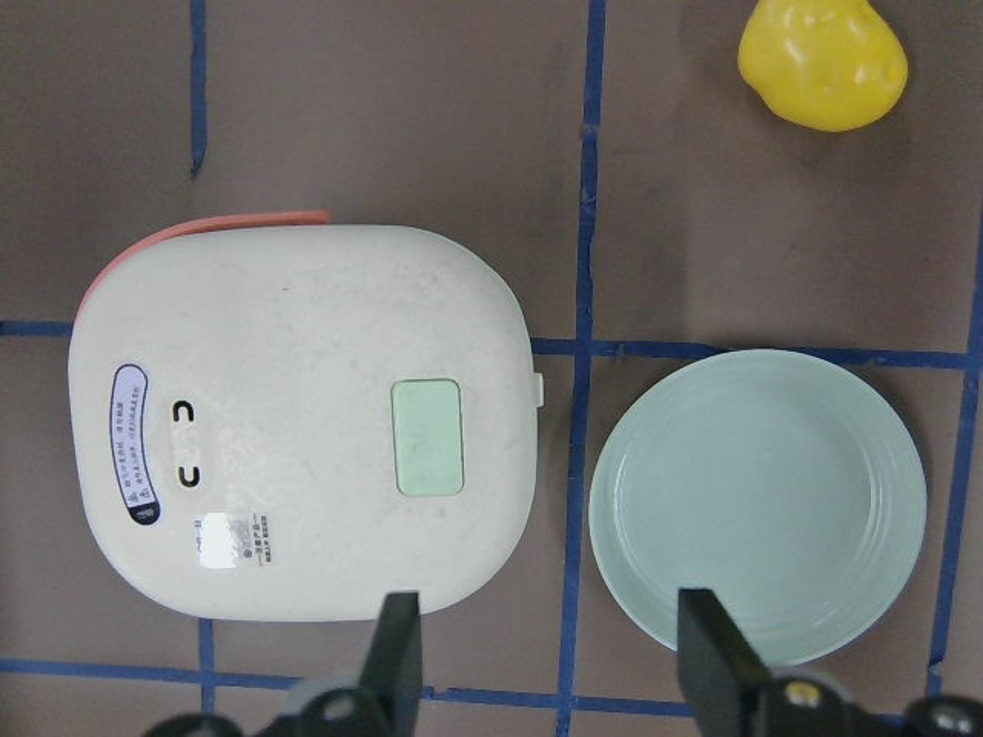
- Current distance from fingertips to the green plate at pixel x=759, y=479 (meters)?
- Distance is 0.32 meters.
